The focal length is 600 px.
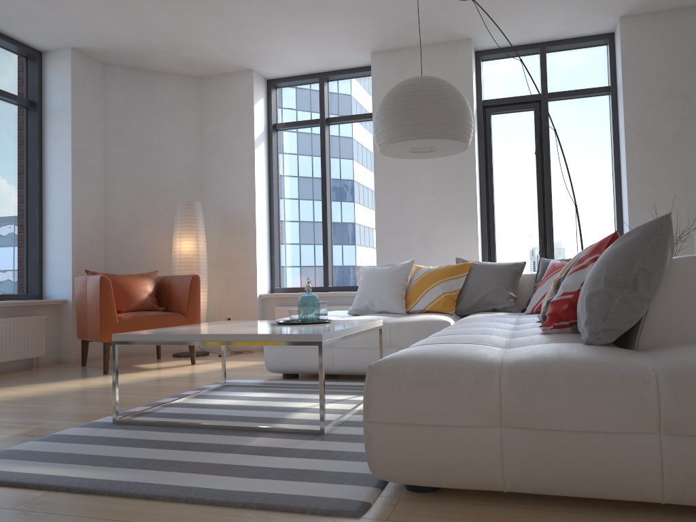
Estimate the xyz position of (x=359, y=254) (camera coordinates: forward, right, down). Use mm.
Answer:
(6510, 128, -70)

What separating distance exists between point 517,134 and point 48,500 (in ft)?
17.5

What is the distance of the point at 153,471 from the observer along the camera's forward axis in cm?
212

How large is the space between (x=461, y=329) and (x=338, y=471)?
101 centimetres

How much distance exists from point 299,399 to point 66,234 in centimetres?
344

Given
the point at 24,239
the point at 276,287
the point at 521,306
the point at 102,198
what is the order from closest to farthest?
1. the point at 521,306
2. the point at 24,239
3. the point at 102,198
4. the point at 276,287

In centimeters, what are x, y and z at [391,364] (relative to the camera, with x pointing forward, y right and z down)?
(185, 13, 32)

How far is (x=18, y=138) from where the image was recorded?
18.7 feet

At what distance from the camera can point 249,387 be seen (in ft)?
12.8

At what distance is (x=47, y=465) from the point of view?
2.23 metres

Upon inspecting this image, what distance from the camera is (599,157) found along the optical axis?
583cm

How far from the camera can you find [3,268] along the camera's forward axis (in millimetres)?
5481

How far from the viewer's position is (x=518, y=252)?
6020 mm

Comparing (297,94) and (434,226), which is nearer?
(434,226)

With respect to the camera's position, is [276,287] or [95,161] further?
[276,287]

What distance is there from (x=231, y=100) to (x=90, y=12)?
5.74ft

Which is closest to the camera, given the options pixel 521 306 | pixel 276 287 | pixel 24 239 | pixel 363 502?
pixel 363 502

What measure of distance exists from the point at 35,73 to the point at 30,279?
1979 mm

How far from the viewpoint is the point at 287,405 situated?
10.7ft

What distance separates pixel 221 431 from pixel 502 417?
1.44 m

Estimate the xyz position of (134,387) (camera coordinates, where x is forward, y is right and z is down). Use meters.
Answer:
(4.09, -1.45, 0.86)

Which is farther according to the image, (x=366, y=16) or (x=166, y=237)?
(x=166, y=237)

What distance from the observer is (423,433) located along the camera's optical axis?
1.78 meters
